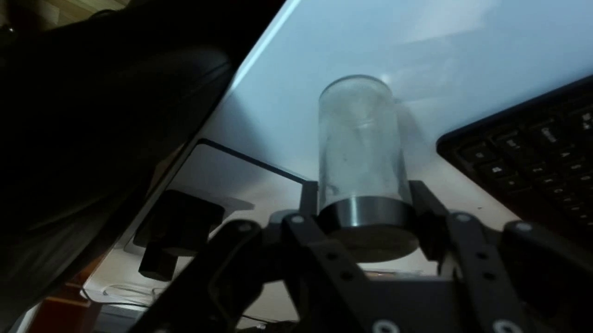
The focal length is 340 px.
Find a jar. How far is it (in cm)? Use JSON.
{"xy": [361, 152], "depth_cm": 15.6}
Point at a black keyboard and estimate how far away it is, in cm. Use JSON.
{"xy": [546, 157], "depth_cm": 21.4}
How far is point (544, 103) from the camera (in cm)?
18.5
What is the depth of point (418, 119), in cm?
22.1
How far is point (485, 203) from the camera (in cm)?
30.2
